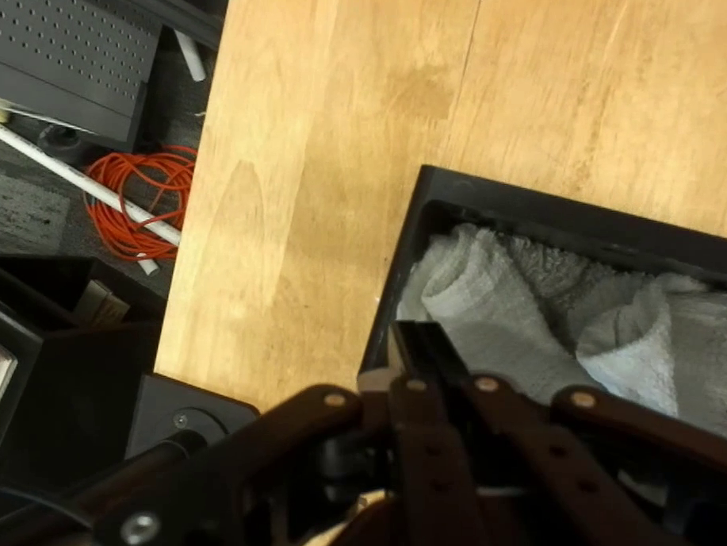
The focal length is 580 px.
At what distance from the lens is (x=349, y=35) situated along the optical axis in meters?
0.34

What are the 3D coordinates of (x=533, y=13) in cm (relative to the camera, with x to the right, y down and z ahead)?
(8.8, -13.5, 31.5)

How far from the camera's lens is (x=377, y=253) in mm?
332

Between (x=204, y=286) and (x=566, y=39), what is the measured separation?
245mm

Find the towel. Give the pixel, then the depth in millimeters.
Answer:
(626,347), 188 millimeters

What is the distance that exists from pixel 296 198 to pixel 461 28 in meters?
0.13

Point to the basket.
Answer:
(609, 227)

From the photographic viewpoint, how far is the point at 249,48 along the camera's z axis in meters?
0.35

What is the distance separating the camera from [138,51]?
44.43 inches

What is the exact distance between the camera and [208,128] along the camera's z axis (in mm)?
355

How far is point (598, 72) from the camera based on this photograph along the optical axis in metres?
0.31

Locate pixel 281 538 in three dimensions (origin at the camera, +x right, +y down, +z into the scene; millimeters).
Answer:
(-15, 48, 105)

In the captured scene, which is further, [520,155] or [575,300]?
[520,155]

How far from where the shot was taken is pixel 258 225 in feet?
1.14

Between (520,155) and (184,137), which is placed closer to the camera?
(520,155)

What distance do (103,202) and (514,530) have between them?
4.620ft

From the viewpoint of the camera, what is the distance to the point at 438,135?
0.33m

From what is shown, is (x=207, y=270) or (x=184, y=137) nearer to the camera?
(x=207, y=270)

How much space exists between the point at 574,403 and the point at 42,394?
97.7cm
